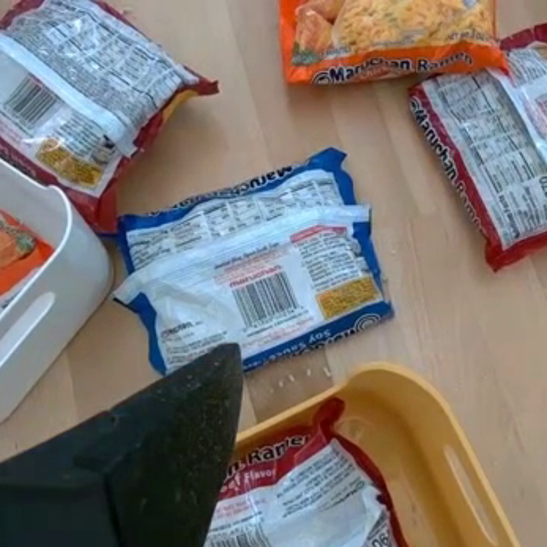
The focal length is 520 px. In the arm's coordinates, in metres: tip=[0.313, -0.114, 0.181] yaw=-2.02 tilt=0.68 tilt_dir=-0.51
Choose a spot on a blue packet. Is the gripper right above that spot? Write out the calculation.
Blue packet: at (257, 276)
Spot straight below the gripper: (351, 419)
Offset right in the picture ≈ -0.051 m
Offset up in the picture ≈ 0.072 m
Picture right, in the arm's axes = (cos(yaw), sin(yaw)) = (cos(-2.02), sin(-2.02)) = (-0.434, -0.901)
Picture up, in the arm's axes = (-sin(yaw), cos(yaw)) = (0.901, -0.434)
Move = offset right × picture right + offset up × picture up = -0.051 × (-0.434, -0.901) + 0.072 × (0.901, -0.434) = (0.087, 0.015) m
Goal = tip + move = (0.313, -0.114) + (0.087, 0.015) = (0.400, -0.099) m
Distance to move = √(0.087² + 0.015²) = 0.088 m
Lined up (within 0.02 m)? 0.088 ≥ 0.02, so no
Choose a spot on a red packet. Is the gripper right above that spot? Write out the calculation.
Red packet: at (295, 513)
Spot straight below the gripper: (351, 419)
Offset right in the picture ≈ -0.027 m
Offset up in the picture ≈ -0.044 m
Picture right, in the arm's axes = (cos(yaw), sin(yaw)) = (cos(-2.02), sin(-2.02)) = (-0.434, -0.901)
Picture up, in the arm's axes = (-sin(yaw), cos(yaw)) = (0.901, -0.434)
Move = offset right × picture right + offset up × picture up = -0.027 × (-0.434, -0.901) + (-0.044) × (0.901, -0.434) = (-0.028, 0.043) m
Goal = tip + move = (0.313, -0.114) + (-0.028, 0.043) = (0.285, -0.071) m
Distance to move = √((-0.028)² + 0.043²) = 0.051 m
Lined up (within 0.02 m)? 0.051 ≥ 0.02, so no
